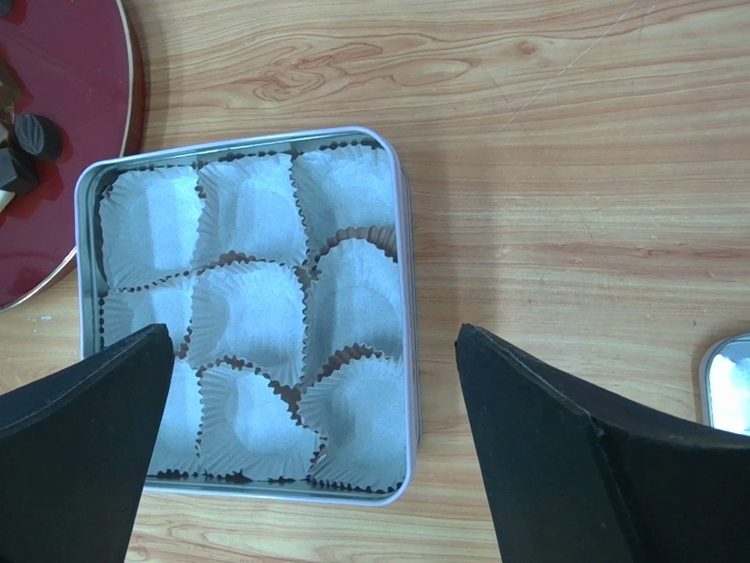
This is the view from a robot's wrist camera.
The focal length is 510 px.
Measured sideways from the fingers, the position of the red plate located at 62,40 is one hundred seventy-nine millimetres to the left.
Along the camera's viewing axis, the chocolate located at 37,131 is three hundred thirty-nine millimetres out.
Right now, the grey tin located at 301,141 is one hundred fifty-two millimetres from the gripper tips.
To be in line with the chocolate located at 37,131, the fingertips should slide one hundred eighty-seven millimetres to the left.
The depth at the paper cup located at 256,444 is two hundred eighty-four millimetres.
For the fingers to line up with the paper cup located at 256,444, the hand should shift thirty-two millimetres to the left.
